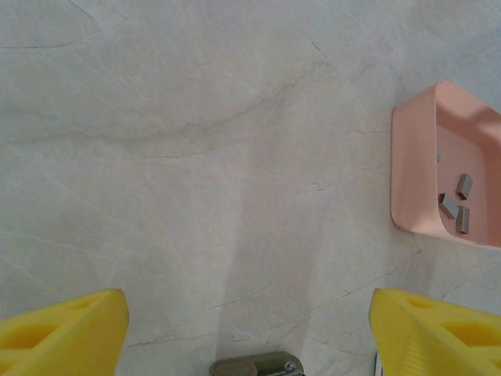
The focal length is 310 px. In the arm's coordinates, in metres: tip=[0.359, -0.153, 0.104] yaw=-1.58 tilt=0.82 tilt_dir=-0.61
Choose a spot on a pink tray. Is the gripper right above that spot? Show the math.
Pink tray: at (446, 119)
Where the gripper would land: (166, 282)
Offset right in the image: about 0.274 m
Offset up in the image: about 0.145 m
Image right, in the arm's axes = (cos(yaw), sin(yaw)) = (cos(-1.58), sin(-1.58)) = (-0.009, -1.000)
Image up, in the arm's axes = (-sin(yaw), cos(yaw)) = (1.000, -0.009)
Move = offset right * image right + offset up * image up = 0.274 * (-0.009, -1.000) + 0.145 * (1.000, -0.009) = (0.143, -0.275) m
Goal = tip + move = (0.359, -0.153) + (0.143, -0.275) = (0.502, -0.428) m
Length of the move = sqrt(0.143^2 + (-0.275)^2) = 0.310 m
Lined up (within 0.02 m)? 0.310 >= 0.02, so no
